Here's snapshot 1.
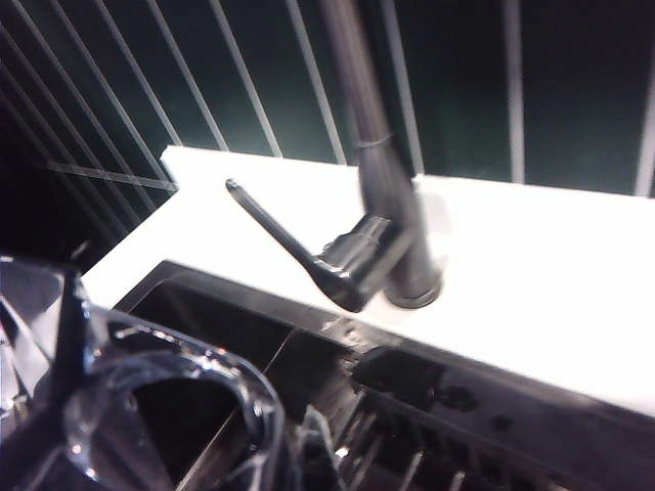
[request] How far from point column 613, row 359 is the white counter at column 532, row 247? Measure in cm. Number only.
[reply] 10.2
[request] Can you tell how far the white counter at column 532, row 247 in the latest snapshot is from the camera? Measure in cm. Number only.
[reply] 36.0
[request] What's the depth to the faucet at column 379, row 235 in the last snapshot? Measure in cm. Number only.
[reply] 29.8
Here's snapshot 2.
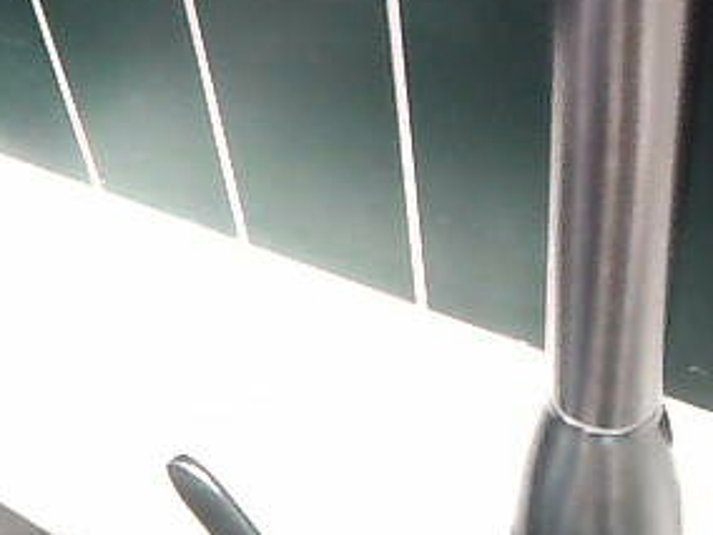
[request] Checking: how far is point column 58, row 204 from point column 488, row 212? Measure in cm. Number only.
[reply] 20.9
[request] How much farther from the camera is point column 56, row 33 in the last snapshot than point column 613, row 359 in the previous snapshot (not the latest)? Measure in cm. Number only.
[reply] 13.3
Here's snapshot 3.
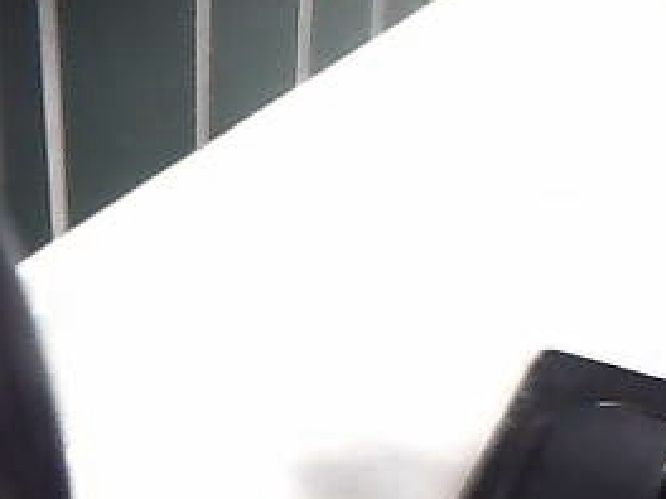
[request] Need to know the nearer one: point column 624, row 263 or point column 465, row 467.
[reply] point column 465, row 467
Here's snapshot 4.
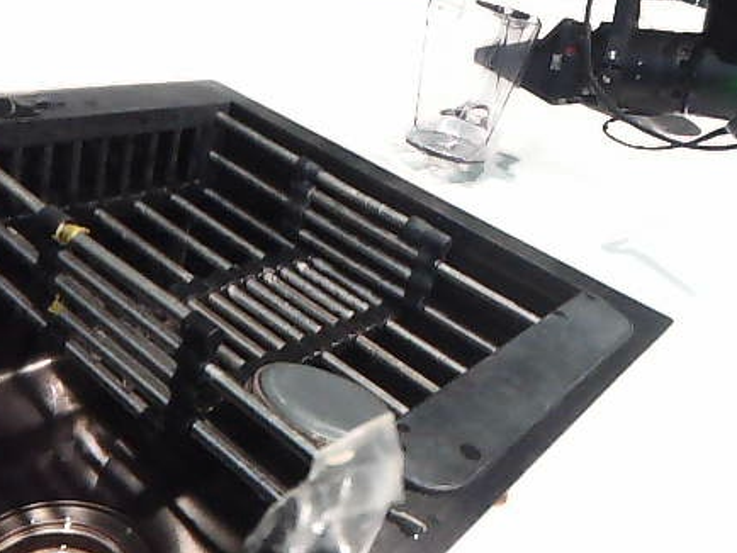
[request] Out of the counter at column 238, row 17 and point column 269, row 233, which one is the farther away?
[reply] counter at column 238, row 17
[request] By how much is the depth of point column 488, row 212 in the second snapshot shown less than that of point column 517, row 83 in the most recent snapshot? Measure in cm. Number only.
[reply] 16.6
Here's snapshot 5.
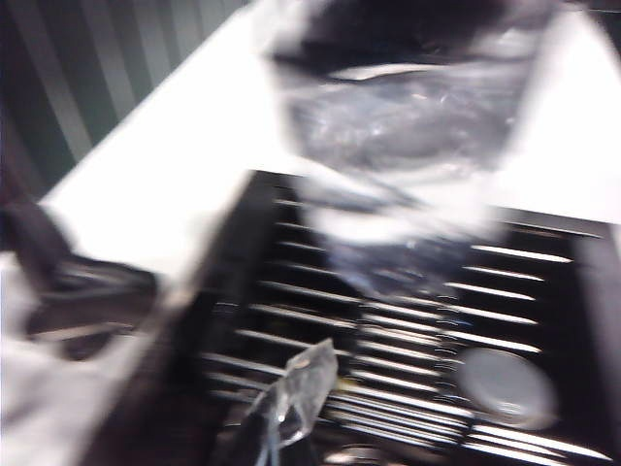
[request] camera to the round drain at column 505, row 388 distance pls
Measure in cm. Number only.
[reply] 37.5
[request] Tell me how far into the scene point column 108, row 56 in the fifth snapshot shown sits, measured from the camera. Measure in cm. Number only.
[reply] 42.5
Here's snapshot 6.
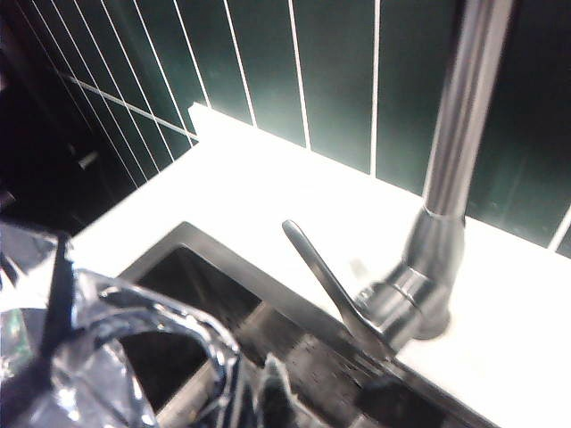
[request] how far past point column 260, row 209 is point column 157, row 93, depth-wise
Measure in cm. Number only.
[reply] 11.7
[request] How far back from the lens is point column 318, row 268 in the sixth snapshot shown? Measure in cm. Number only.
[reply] 25.2
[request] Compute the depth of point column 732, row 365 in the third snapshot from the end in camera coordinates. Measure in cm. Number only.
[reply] 42.2
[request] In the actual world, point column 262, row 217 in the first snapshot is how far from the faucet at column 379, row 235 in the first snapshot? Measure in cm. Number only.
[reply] 7.5
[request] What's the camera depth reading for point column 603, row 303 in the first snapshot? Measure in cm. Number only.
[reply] 31.6
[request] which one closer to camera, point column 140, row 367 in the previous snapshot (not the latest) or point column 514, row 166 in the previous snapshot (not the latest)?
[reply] point column 140, row 367 in the previous snapshot (not the latest)
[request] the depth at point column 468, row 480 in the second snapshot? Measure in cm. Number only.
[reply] 41.6
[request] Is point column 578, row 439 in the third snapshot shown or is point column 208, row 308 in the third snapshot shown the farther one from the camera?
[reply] point column 208, row 308 in the third snapshot shown
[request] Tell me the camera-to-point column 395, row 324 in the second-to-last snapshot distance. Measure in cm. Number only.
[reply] 44.4
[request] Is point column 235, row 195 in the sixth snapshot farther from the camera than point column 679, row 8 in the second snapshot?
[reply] Yep
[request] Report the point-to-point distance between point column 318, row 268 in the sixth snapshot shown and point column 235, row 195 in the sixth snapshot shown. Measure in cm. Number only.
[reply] 24.4
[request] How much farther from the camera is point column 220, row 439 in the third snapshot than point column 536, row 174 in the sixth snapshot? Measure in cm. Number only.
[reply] 7.1
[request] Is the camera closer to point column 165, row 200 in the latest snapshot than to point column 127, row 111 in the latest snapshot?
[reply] Yep
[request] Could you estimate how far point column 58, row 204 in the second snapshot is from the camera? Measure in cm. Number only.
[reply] 48.0
